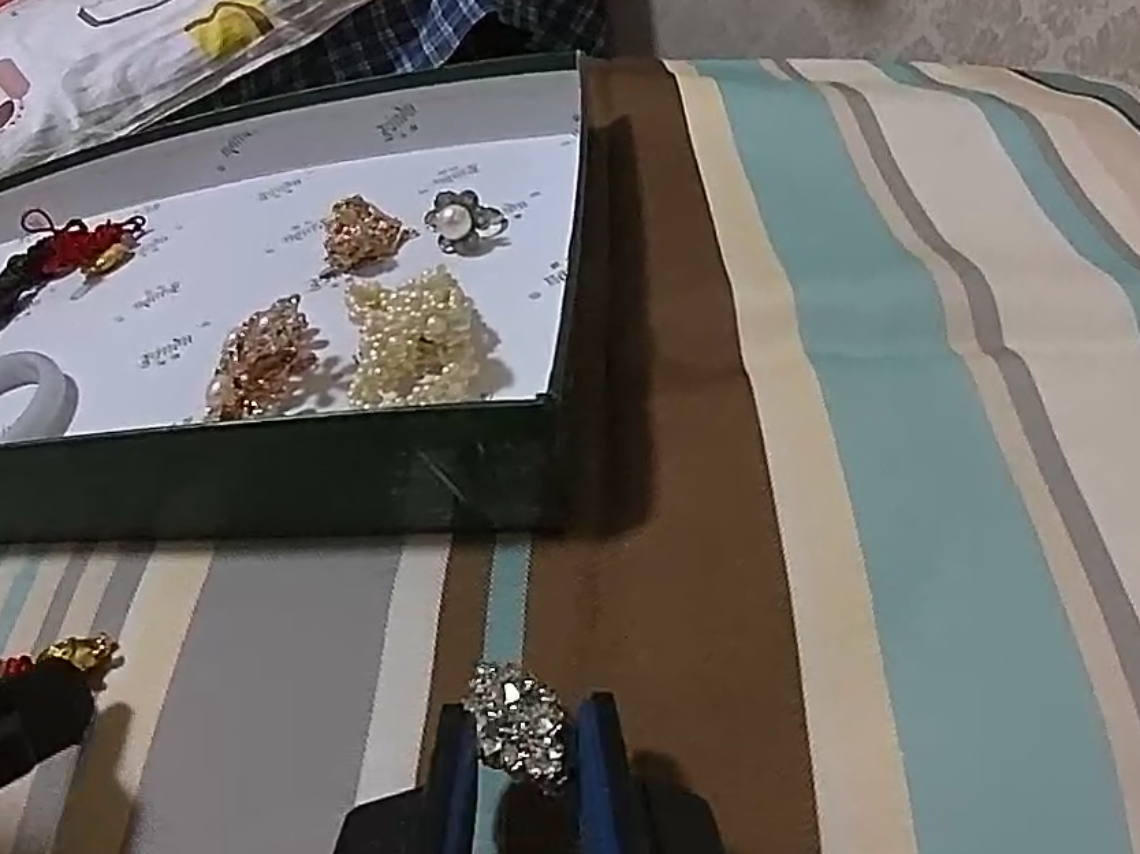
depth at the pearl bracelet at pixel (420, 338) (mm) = 200
